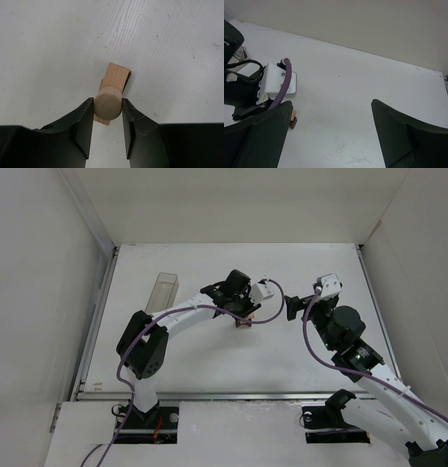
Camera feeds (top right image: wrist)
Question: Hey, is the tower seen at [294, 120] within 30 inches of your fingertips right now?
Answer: yes

